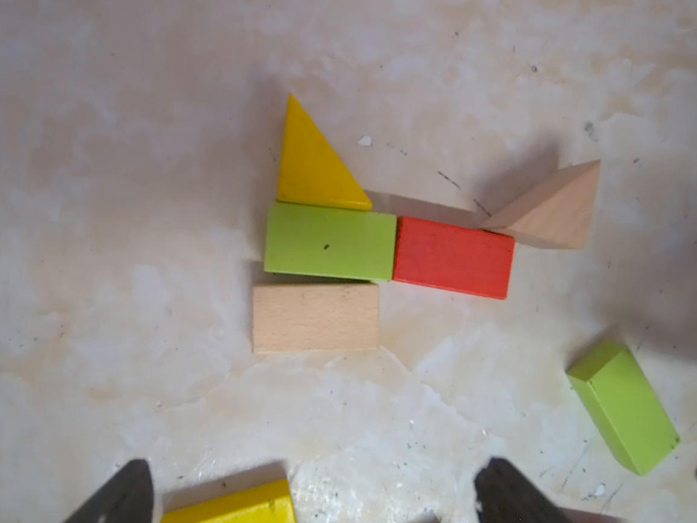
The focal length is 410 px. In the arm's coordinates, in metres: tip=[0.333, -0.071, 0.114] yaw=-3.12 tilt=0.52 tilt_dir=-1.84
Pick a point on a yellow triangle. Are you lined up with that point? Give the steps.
Yellow triangle: at (311, 165)
Spot straight below the gripper: (280, 371)
Offset right in the picture ≈ 0.012 m
Offset up in the picture ≈ 0.088 m
Picture right, in the arm's axes = (cos(yaw), sin(yaw)) = (cos(-3.12), sin(-3.12)) = (-1.000, -0.022)
Picture up, in the arm's axes = (-sin(yaw), cos(yaw)) = (0.022, -1.000)
Move = offset right × picture right + offset up × picture up = 0.012 × (-1.000, -0.022) + 0.088 × (0.022, -1.000) = (-0.010, -0.088) m
New position = tip + move = (0.333, -0.071) + (-0.010, -0.088) = (0.323, -0.159) m
Distance to move = √((-0.010)² + (-0.088)²) = 0.089 m
Lined up (within 0.02 m)? 0.089 ≥ 0.02, so no
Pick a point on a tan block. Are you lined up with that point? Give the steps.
Tan block: at (316, 318)
Spot straight below the gripper: (280, 371)
Offset right in the picture ≈ 0.016 m
Offset up in the picture ≈ 0.026 m
Picture right, in the arm's axes = (cos(yaw), sin(yaw)) = (cos(-3.12), sin(-3.12)) = (-1.000, -0.022)
Picture up, in the arm's axes = (-sin(yaw), cos(yaw)) = (0.022, -1.000)
Move = offset right × picture right + offset up × picture up = 0.016 × (-1.000, -0.022) + 0.026 × (0.022, -1.000) = (-0.015, -0.026) m
New position = tip + move = (0.333, -0.071) + (-0.015, -0.026) = (0.318, -0.097) m
Distance to move = √((-0.015)² + (-0.026)²) = 0.030 m
Lined up (within 0.02 m)? 0.030 ≥ 0.02, so no
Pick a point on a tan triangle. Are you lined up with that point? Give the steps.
Tan triangle: at (550, 212)
Spot straight below the gripper: (280, 371)
Offset right in the picture ≈ 0.121 m
Offset up in the picture ≈ 0.070 m
Picture right, in the arm's axes = (cos(yaw), sin(yaw)) = (cos(-3.12), sin(-3.12)) = (-1.000, -0.022)
Picture up, in the arm's axes = (-sin(yaw), cos(yaw)) = (0.022, -1.000)
Move = offset right × picture right + offset up × picture up = 0.121 × (-1.000, -0.022) + 0.070 × (0.022, -1.000) = (-0.119, -0.073) m
New position = tip + move = (0.333, -0.071) + (-0.119, -0.073) = (0.214, -0.144) m
Distance to move = √((-0.119)² + (-0.073)²) = 0.140 m
Lined up (within 0.02 m)? 0.140 ≥ 0.02, so no
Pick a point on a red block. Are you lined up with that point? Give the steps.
Red block: at (453, 256)
Spot straight below the gripper: (280, 371)
Offset right in the picture ≈ 0.082 m
Offset up in the picture ≈ 0.052 m
Picture right, in the arm's axes = (cos(yaw), sin(yaw)) = (cos(-3.12), sin(-3.12)) = (-1.000, -0.022)
Picture up, in the arm's axes = (-sin(yaw), cos(yaw)) = (0.022, -1.000)
Move = offset right × picture right + offset up × picture up = 0.082 × (-1.000, -0.022) + 0.052 × (0.022, -1.000) = (-0.081, -0.054) m
New position = tip + move = (0.333, -0.071) + (-0.081, -0.054) = (0.252, -0.125) m
Distance to move = √((-0.081)² + (-0.054)²) = 0.097 m
Lined up (within 0.02 m)? 0.097 ≥ 0.02, so no
